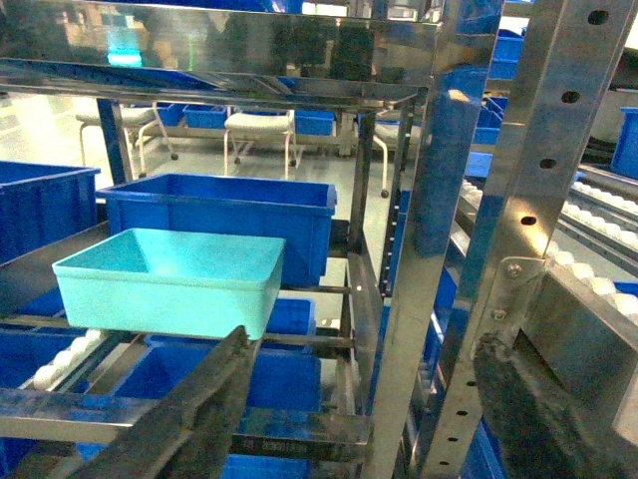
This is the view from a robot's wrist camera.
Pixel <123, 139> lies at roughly 41.1 inches from the camera.
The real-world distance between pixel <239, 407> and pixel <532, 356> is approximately 13.9 inches.
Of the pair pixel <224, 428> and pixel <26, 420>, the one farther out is pixel <26, 420>.
